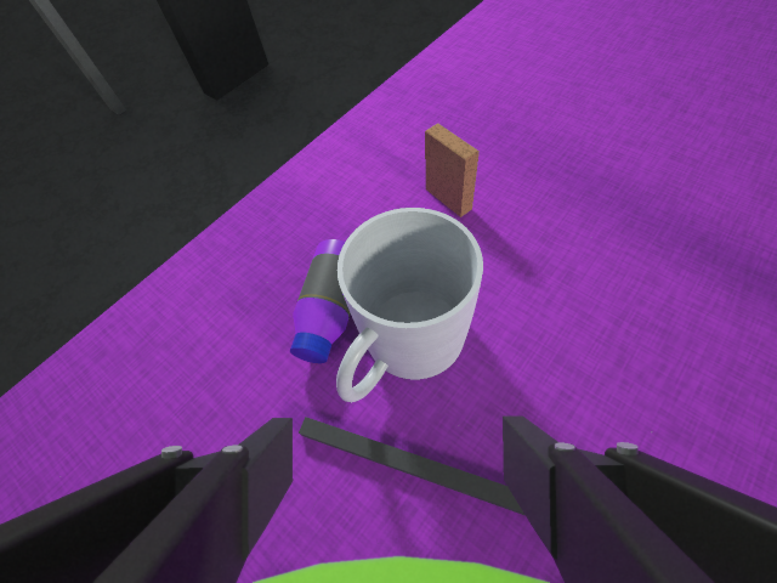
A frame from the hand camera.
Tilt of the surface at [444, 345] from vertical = 2 degrees
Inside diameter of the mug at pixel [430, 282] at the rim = 8.6 cm
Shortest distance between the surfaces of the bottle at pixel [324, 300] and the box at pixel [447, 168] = 10.7 cm
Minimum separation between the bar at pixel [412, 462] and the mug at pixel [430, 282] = 2.7 cm
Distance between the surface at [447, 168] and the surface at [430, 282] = 10.9 cm
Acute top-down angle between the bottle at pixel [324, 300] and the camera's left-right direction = 78 degrees
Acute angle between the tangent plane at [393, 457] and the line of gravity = 90 degrees
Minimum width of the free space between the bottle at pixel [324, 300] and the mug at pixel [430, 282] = 1.0 cm
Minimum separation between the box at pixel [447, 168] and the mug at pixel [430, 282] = 8.6 cm
